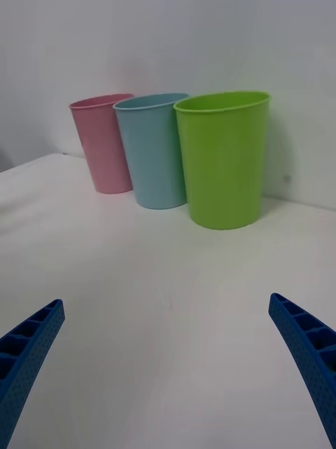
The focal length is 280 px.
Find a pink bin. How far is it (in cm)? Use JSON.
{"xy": [103, 144], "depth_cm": 65.8}
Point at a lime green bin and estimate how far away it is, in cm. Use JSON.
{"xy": [222, 160], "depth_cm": 45.9}
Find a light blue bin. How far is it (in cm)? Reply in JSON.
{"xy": [153, 151], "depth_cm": 55.4}
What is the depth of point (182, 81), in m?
0.616
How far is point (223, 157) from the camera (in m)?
0.456
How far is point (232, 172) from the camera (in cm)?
47.1
